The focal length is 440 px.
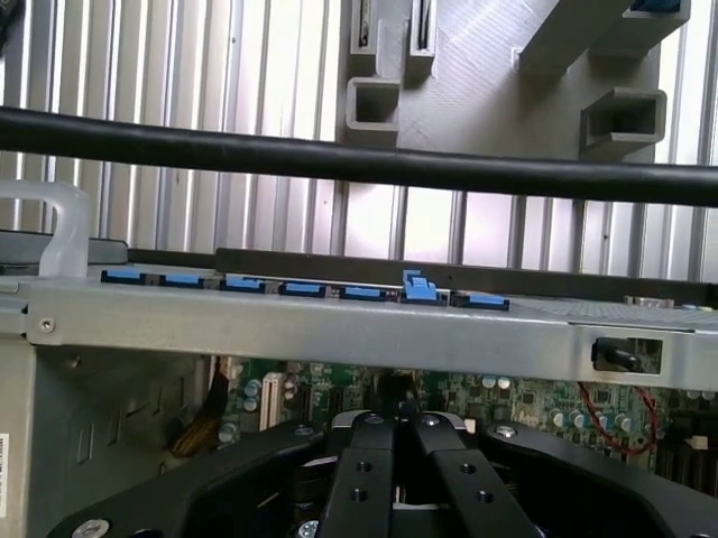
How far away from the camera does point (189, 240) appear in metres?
0.296

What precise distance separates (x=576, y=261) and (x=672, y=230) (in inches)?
2.67

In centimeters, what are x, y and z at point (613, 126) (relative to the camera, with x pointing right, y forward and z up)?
(16.0, 27.4, 9.3)

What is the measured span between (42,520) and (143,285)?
0.083 meters

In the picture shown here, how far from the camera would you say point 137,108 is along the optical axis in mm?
294

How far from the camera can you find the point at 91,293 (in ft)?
0.410

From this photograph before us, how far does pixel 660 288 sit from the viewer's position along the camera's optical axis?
0.897 feet

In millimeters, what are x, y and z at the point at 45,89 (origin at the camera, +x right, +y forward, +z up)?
(-212, 295, 125)

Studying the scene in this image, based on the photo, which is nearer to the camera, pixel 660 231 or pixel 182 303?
pixel 182 303

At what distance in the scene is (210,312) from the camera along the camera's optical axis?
0.409 ft

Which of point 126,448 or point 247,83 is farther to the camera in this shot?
point 247,83

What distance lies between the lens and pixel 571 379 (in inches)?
4.87

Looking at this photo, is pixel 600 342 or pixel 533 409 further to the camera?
pixel 533 409

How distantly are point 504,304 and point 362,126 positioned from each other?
0.149 m

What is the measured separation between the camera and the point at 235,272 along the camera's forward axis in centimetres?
28.2

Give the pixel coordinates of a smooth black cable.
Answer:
(359,164)

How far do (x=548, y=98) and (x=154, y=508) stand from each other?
0.996 ft

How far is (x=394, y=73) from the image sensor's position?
28.4 centimetres
